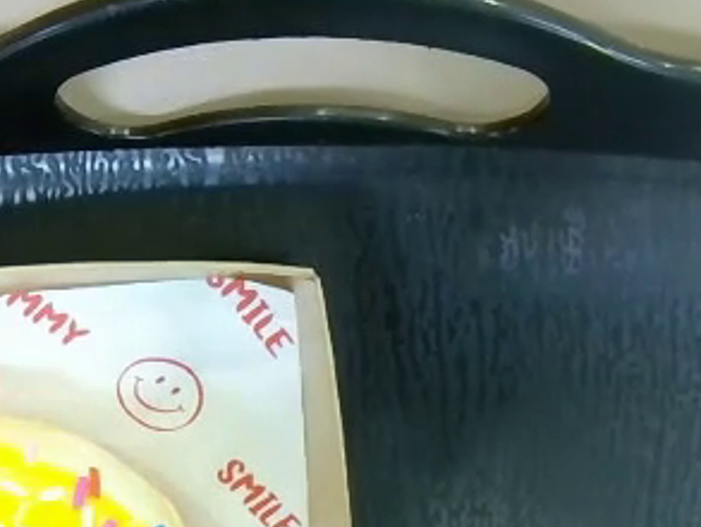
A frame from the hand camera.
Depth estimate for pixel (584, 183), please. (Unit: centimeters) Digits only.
16.2
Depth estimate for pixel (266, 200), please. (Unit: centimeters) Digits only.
16.3
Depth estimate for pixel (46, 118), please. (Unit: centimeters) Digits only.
14.9
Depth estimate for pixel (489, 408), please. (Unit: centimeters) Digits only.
17.6
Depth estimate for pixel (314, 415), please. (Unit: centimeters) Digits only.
14.9
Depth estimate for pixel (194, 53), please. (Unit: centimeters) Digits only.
15.3
